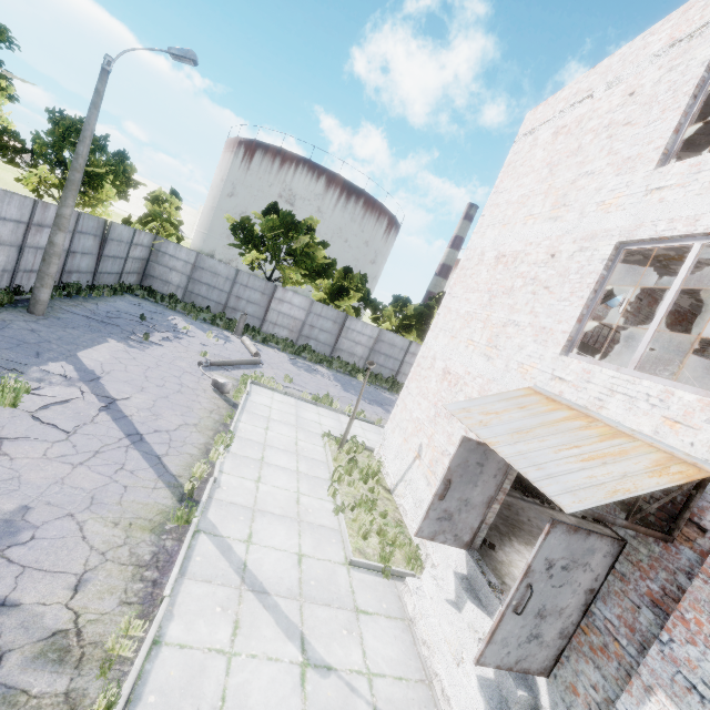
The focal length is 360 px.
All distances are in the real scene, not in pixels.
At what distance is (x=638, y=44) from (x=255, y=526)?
12925mm

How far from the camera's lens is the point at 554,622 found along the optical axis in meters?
4.59

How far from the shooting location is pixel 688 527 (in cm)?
398

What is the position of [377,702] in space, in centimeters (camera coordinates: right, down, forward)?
(31, 470, 480)

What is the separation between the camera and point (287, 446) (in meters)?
10.9

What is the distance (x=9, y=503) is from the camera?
5.39 metres

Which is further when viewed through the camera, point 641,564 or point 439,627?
point 439,627

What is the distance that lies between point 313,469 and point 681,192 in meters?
9.69

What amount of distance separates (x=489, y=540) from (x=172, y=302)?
23.2 meters

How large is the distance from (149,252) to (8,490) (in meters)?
22.7

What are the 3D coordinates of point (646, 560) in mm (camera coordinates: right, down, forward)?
(3470, 2452, 4230)

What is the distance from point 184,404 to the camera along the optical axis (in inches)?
423

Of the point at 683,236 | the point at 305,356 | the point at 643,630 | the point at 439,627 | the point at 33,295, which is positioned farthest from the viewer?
the point at 305,356

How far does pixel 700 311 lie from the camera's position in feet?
28.6

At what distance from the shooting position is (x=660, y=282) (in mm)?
8023

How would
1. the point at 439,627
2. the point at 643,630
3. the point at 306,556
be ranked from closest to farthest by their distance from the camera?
the point at 643,630, the point at 439,627, the point at 306,556

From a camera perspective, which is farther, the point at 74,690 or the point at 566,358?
the point at 566,358

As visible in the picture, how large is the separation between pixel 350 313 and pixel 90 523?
29627mm

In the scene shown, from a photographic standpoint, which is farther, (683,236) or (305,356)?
(305,356)

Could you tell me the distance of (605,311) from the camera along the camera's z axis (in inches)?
517

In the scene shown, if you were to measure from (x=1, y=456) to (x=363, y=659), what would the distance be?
6.90m

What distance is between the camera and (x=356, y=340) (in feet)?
93.1

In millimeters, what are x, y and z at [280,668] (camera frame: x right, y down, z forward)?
(-994, 4159, 4711)
